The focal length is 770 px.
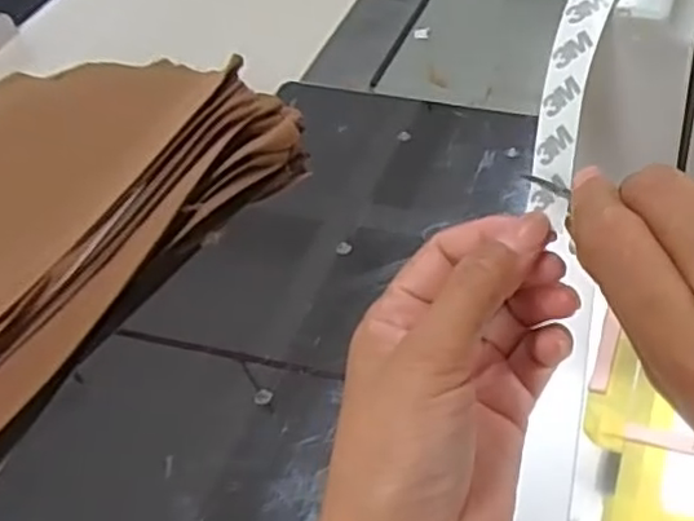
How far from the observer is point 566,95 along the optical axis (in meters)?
0.243

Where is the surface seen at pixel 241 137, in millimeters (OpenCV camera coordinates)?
(-71, -89, 598)

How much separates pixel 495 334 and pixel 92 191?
0.444m

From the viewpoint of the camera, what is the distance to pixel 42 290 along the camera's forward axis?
0.538m

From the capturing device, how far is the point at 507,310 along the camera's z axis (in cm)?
28.7

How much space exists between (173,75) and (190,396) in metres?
0.368

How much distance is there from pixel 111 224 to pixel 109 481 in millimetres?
179

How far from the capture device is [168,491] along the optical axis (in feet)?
1.468

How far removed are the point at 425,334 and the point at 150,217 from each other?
14.44 inches

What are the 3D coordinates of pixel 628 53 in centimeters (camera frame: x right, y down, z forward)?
(9.6, -7.1, 25.3)

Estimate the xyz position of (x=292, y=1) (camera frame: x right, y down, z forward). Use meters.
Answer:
(-0.045, -0.248, 0.784)

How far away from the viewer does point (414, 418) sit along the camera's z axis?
226mm

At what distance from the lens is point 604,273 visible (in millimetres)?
195

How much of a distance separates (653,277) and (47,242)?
511 mm

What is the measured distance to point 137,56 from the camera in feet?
2.527

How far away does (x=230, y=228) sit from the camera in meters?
0.601

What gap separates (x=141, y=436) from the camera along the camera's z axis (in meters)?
0.469
